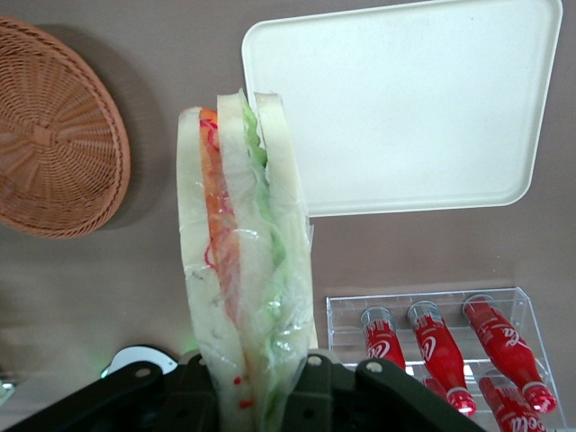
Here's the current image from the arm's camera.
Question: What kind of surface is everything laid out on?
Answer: The things are on a plain, flat grey surface.

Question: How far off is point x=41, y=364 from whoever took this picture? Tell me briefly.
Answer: I'd estimate 727 mm.

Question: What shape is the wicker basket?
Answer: round

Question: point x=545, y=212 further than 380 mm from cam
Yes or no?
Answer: yes

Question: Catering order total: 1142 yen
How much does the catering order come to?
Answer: The catering order comes to 1142 yen.

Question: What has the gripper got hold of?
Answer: a wrapped sandwich

